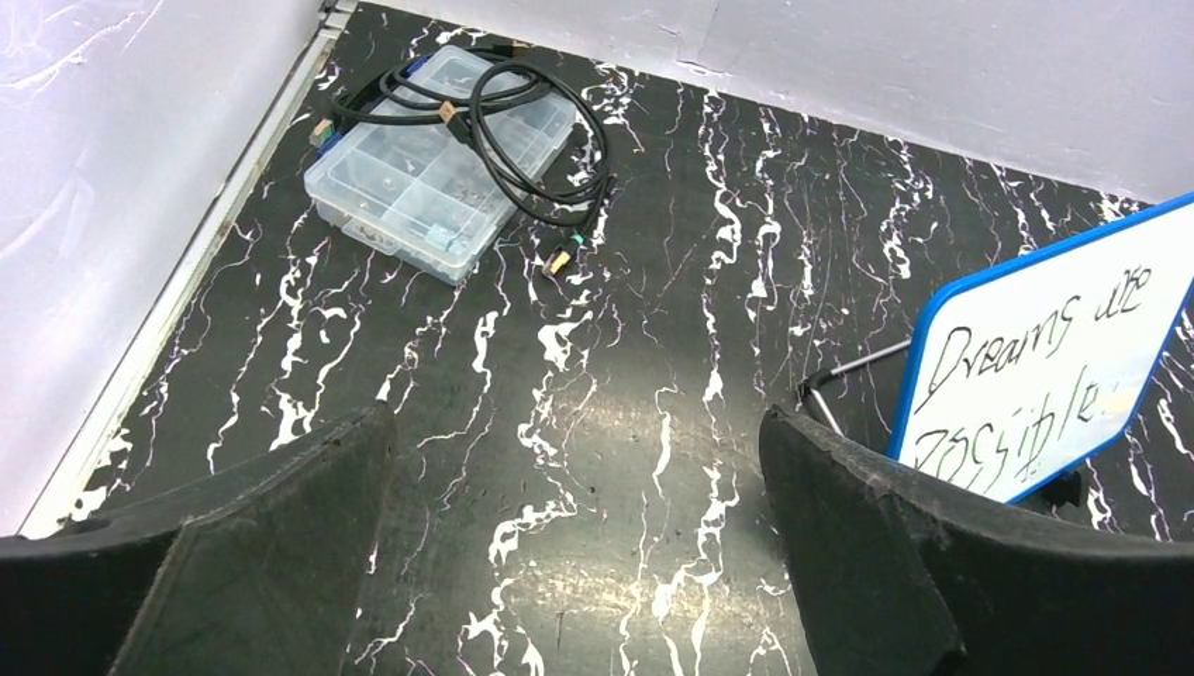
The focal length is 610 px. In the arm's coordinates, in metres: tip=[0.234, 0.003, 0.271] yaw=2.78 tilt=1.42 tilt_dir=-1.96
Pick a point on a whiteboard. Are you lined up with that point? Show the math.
Whiteboard: at (1042, 331)
Where the gripper would land if it went straight down: (496, 586)
Error right in the picture ≈ 0.292 m
Error up in the picture ≈ 0.123 m
Picture right, in the arm's axes = (cos(yaw), sin(yaw)) = (cos(2.78), sin(2.78)) = (-0.935, 0.354)
Picture up, in the arm's axes = (-sin(yaw), cos(yaw)) = (-0.354, -0.935)
Move = error right · picture right + error up · picture up = 0.292 · (-0.935, 0.354) + 0.123 · (-0.354, -0.935) = (-0.317, -0.012) m
Goal = tip + move = (0.234, 0.003) + (-0.317, -0.012) = (-0.083, -0.009) m
Distance to move = √((-0.317)² + (-0.012)²) = 0.317 m
Lined up (within 0.02 m)? 0.317 ≥ 0.02, so no
